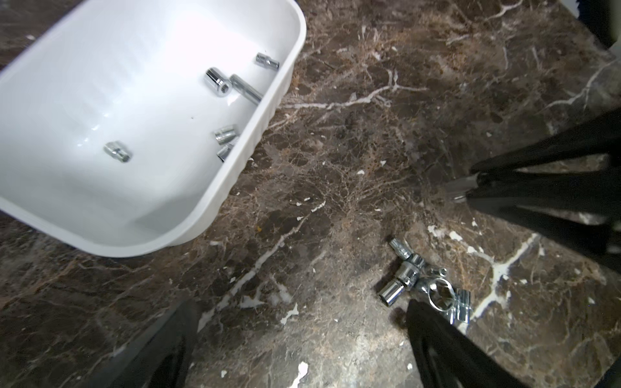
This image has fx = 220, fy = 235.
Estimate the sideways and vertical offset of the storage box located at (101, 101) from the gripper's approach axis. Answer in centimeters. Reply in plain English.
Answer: Aligning the claw with the storage box located at (101, 101) in the gripper's own frame takes 18.9 cm left and 6.4 cm up.
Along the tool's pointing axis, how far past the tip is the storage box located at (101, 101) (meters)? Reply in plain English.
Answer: For the fingertips to be even with the storage box located at (101, 101), the arm must advance 0.152 m.
